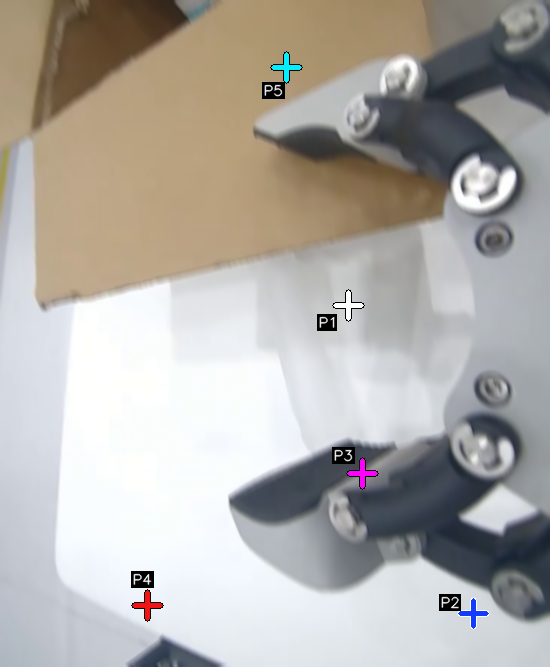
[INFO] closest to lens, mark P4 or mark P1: mark P1
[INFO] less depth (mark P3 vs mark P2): mark P3
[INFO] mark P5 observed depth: 14 cm
